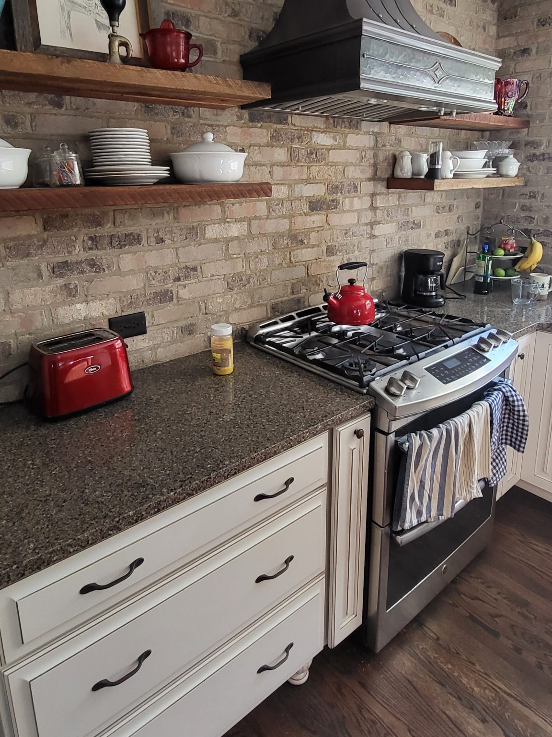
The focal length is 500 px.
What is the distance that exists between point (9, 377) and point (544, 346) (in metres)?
2.09

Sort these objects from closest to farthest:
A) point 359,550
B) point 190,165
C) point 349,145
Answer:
point 190,165
point 359,550
point 349,145

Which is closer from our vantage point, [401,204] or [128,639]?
[128,639]

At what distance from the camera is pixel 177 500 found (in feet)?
3.60

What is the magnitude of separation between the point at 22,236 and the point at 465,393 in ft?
4.54

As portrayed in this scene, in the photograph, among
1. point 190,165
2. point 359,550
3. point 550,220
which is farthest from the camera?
point 550,220

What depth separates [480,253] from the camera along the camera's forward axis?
2.64 m

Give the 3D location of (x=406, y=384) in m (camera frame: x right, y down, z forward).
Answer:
(0.38, 0.03, 1.49)

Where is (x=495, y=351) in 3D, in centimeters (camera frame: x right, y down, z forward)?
(79, -8, 181)

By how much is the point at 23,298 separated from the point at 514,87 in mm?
2513

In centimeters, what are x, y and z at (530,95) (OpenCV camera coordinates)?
(140, -151, 254)

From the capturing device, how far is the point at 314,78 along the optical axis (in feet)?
4.52

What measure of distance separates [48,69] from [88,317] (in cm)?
71

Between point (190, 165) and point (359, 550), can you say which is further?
point (359, 550)

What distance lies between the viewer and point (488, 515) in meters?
2.15

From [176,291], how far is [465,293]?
1.65 meters

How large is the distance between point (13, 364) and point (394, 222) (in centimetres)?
180

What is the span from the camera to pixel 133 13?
1.32 metres

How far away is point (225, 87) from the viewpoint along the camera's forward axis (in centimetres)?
130

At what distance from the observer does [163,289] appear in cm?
165

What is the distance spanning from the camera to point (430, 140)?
7.98ft

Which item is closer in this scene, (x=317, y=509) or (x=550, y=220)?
(x=317, y=509)

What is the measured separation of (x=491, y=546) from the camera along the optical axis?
2.30m
